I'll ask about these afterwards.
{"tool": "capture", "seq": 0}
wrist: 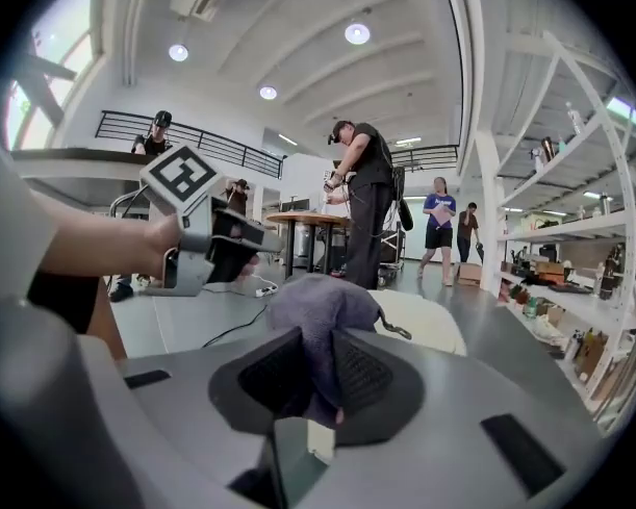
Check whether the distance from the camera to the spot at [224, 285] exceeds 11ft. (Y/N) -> N
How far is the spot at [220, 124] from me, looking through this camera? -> 12.4ft
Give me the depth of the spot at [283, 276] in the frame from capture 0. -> 7.1ft
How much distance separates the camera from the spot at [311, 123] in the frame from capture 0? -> 18.9ft
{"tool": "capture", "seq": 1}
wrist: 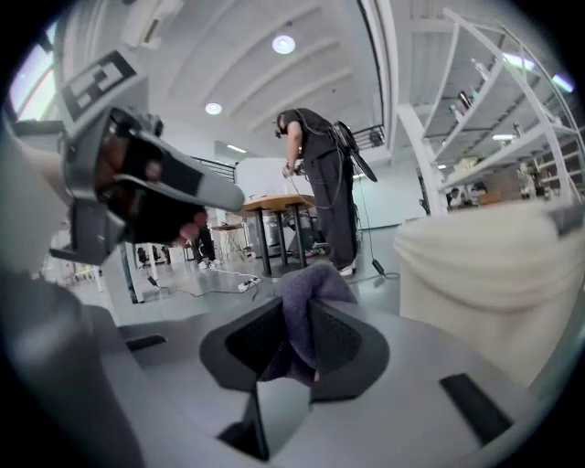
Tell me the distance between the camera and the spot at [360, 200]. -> 17.1ft
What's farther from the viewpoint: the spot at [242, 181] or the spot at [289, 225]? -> The spot at [242, 181]
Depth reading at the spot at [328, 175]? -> 3.0ft
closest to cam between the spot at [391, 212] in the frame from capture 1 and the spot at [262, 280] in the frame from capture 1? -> The spot at [262, 280] in the frame from capture 1
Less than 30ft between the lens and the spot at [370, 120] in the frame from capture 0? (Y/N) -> Y
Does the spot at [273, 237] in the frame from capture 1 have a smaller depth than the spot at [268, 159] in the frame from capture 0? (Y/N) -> Y
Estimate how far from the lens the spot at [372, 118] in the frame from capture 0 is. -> 16.2ft
